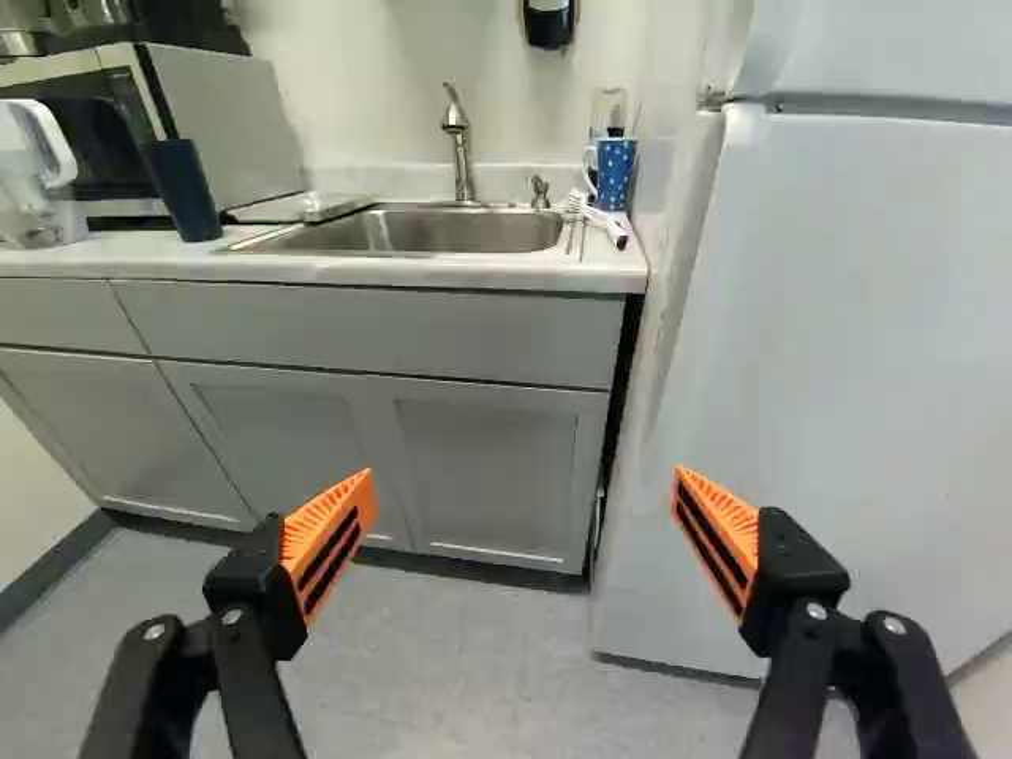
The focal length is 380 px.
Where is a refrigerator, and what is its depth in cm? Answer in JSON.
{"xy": [854, 364], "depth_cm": 39.3}
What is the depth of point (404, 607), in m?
0.904
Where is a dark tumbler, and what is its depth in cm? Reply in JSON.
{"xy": [184, 192], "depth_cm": 64.3}
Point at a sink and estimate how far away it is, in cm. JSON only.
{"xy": [421, 231], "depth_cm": 96.0}
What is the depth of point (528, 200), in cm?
100.3
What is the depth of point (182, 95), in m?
0.689
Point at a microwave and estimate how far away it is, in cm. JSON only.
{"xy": [228, 127], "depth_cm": 79.4}
